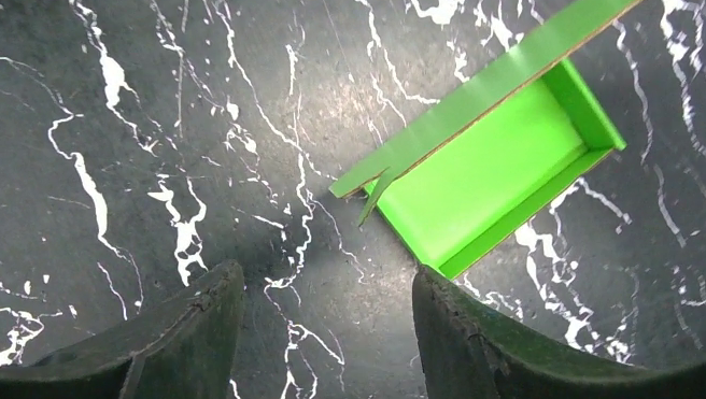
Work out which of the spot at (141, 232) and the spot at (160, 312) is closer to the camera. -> The spot at (160, 312)
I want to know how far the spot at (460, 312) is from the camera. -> 9.7 cm
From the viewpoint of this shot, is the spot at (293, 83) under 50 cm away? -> Yes
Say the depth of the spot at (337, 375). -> 27.5 cm
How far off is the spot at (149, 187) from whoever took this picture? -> 25.9 cm
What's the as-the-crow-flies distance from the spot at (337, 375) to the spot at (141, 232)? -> 14.2 cm
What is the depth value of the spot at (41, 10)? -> 24.9 cm
